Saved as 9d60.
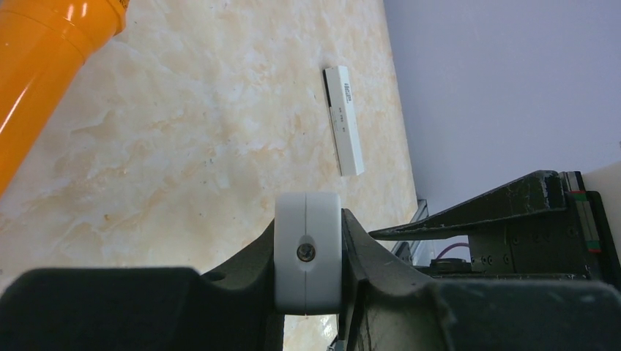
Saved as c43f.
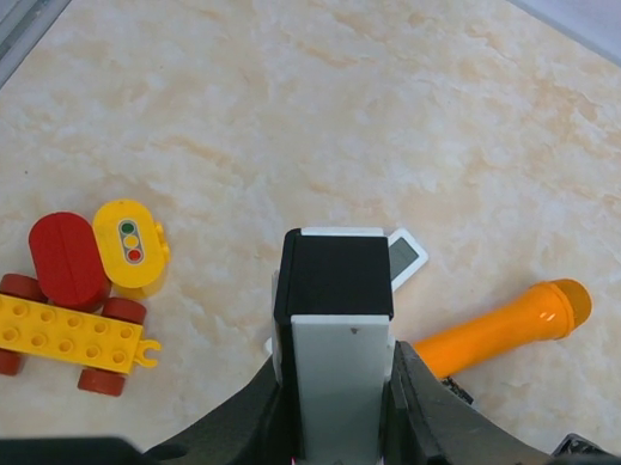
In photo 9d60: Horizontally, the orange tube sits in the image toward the left.
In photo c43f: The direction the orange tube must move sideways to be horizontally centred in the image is left.
